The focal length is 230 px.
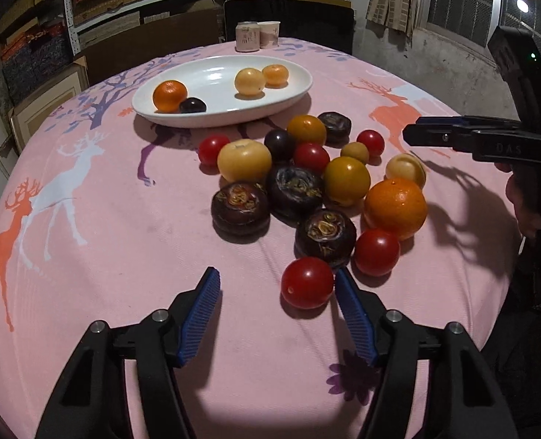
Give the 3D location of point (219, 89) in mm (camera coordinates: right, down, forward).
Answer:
(-79, -199, 301)

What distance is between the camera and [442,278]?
5.09 inches

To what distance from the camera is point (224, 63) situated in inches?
13.53

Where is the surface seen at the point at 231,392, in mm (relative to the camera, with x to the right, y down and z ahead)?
(-21, 91, 93)

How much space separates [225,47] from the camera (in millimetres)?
525

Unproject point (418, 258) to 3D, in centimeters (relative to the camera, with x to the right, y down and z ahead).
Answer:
(11.1, 3.0, 14.2)

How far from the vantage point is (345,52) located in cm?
137.3

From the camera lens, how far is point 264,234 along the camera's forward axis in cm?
15.8

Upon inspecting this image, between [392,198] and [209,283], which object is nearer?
[209,283]

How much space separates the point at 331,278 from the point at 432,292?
83mm

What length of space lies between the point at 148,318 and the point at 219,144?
15.5cm

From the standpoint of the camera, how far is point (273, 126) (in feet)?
0.791

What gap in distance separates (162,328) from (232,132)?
211 millimetres

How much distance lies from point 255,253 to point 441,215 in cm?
17.0

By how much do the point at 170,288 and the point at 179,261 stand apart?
0.067 feet

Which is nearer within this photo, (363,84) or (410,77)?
(363,84)

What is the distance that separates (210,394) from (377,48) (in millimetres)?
1969

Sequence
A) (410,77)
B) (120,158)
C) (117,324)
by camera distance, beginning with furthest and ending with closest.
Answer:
(410,77)
(120,158)
(117,324)

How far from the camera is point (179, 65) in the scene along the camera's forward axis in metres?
0.315

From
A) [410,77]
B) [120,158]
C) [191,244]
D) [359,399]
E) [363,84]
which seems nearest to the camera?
[359,399]

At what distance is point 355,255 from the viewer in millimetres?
132

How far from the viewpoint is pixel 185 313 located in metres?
0.080

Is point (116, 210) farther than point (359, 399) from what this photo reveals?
Yes
